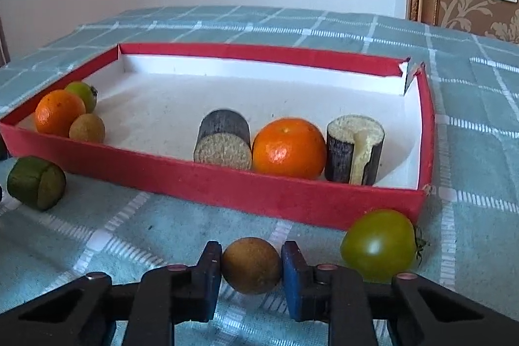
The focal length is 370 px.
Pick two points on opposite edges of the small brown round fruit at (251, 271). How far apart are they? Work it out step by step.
Real size ≈ 2.1 cm
Edges: (251, 237), (251, 294)
Apparent size = 294 - 237 = 57 px
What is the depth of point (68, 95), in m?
0.261
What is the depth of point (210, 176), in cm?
19.2
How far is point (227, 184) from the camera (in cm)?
19.2
